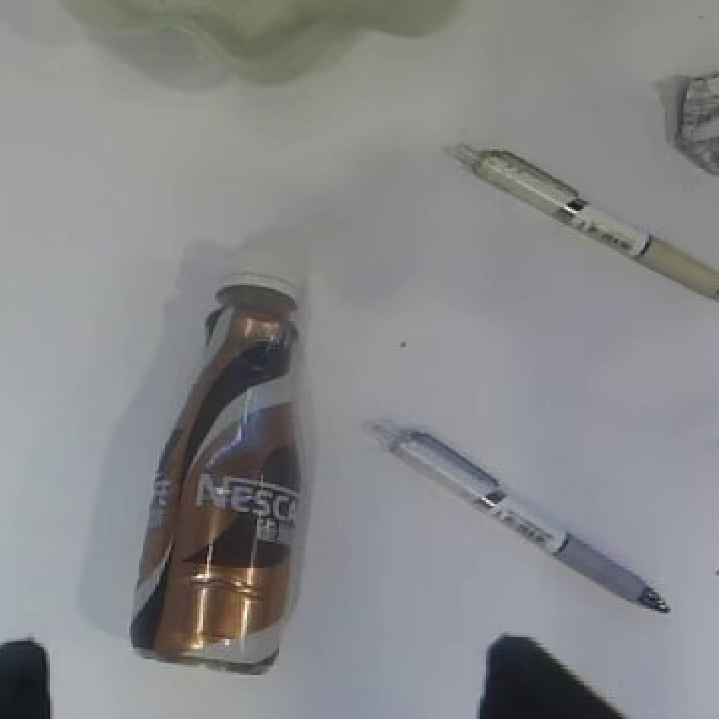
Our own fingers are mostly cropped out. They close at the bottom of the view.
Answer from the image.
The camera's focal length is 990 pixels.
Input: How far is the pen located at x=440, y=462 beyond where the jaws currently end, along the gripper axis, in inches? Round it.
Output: 11 in
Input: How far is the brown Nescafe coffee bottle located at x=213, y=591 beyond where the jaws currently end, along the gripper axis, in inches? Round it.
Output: 8 in
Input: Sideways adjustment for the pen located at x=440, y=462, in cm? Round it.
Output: 8 cm right
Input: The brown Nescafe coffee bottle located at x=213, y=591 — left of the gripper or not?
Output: yes
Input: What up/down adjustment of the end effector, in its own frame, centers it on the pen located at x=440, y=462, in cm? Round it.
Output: 8 cm down
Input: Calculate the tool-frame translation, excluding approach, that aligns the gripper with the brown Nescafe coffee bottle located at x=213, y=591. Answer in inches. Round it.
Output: 1 in left, then 4 in down
